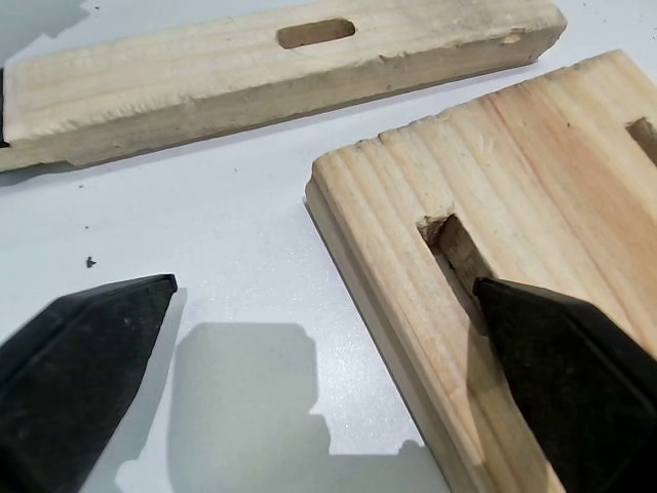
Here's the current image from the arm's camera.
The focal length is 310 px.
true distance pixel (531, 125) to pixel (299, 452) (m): 0.138
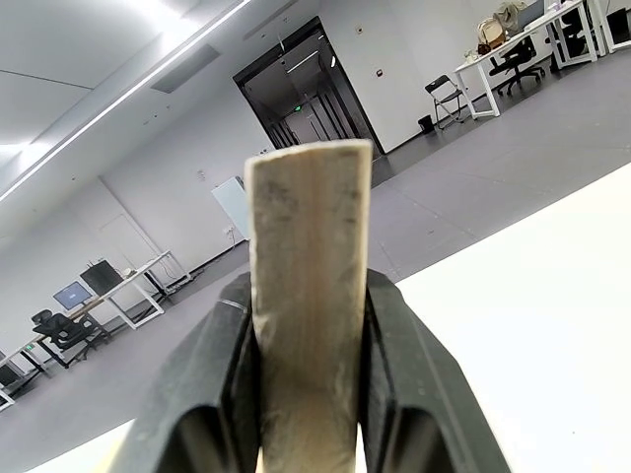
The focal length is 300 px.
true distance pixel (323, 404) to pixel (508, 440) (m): 0.209
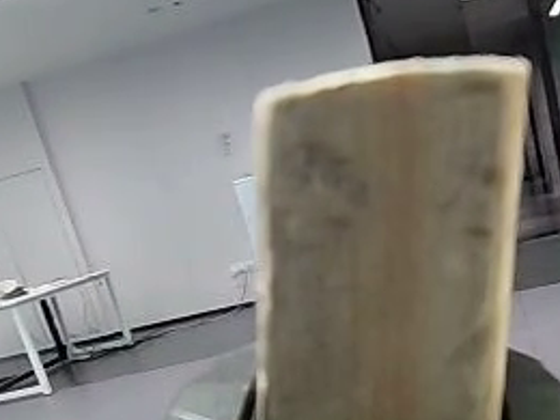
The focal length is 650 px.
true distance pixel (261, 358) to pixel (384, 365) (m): 0.012
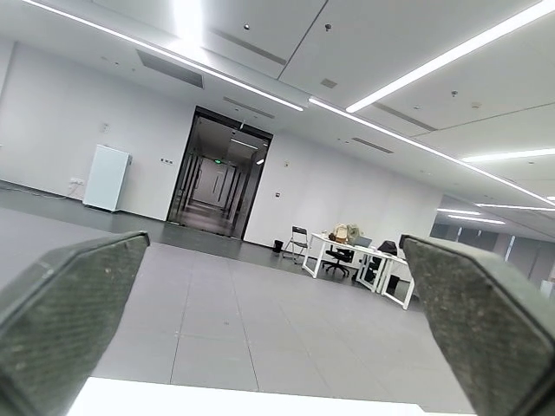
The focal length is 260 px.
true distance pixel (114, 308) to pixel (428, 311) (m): 0.093
